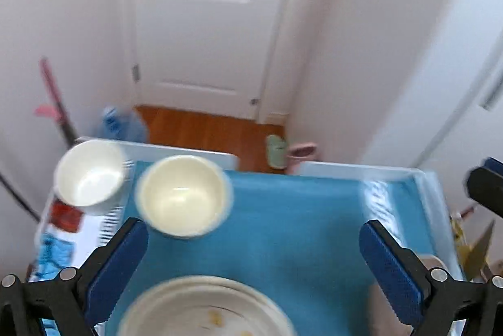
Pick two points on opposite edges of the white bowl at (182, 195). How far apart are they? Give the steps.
True span ≈ 12.5 cm
Edge pixels: (153, 164), (216, 227)
Apparent span = sqrt((216 - 153)^2 + (227 - 164)^2) = 89 px
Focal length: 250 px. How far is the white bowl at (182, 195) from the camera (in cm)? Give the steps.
Depth = focal length * true span / apparent span = 250 * 12.5 / 89 = 35.1 cm
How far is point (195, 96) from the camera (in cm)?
152.2
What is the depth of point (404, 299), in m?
0.068
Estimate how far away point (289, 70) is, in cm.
132.1
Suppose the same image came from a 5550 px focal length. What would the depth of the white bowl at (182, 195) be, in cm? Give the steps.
Depth = focal length * true span / apparent span = 5550 * 12.5 / 89 = 779.5 cm
